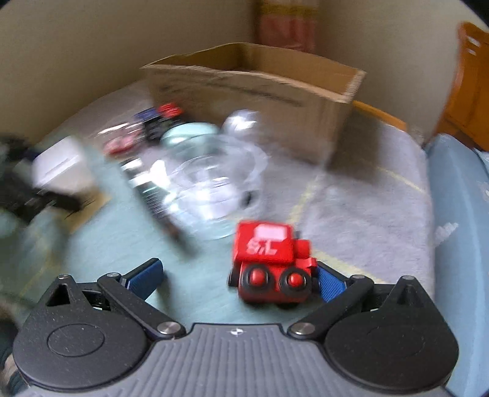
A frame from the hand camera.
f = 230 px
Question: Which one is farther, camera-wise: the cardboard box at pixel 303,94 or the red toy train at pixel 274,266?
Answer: The cardboard box.

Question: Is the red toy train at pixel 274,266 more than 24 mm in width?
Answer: Yep.

